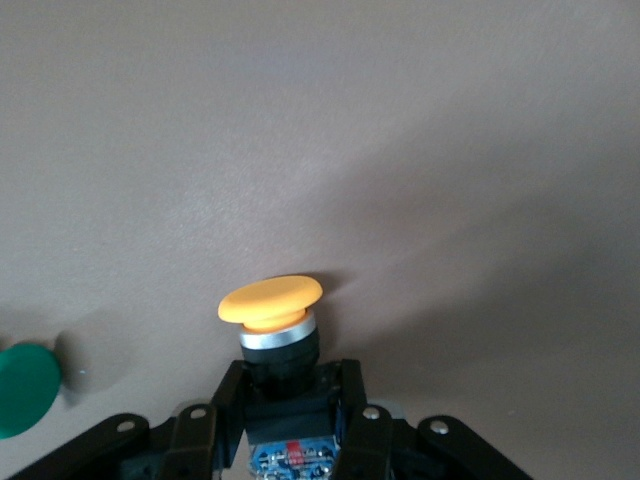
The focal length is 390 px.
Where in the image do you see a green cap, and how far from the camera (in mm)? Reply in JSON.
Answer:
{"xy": [19, 388], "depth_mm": 149}

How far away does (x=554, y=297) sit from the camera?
144 mm

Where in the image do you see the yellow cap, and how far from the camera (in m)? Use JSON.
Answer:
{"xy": [271, 298], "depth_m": 0.141}

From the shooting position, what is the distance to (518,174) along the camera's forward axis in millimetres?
140

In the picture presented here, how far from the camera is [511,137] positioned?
0.456 feet

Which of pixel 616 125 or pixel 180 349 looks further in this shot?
pixel 180 349

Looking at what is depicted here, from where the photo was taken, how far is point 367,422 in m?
0.112

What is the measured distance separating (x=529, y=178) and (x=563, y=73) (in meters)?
0.037

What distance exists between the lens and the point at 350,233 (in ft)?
0.501

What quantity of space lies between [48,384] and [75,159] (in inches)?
3.74

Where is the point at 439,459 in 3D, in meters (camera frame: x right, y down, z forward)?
(0.030, 0.056, 0.099)

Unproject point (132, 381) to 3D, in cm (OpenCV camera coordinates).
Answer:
(-8.8, 6.4, 17.7)

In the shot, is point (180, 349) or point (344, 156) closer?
point (344, 156)

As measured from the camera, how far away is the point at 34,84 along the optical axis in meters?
0.164

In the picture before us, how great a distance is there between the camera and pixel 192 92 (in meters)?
0.155

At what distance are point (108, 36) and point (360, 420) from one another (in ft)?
0.571

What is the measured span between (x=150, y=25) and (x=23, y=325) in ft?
0.489

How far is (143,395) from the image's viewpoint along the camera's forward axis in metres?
0.177
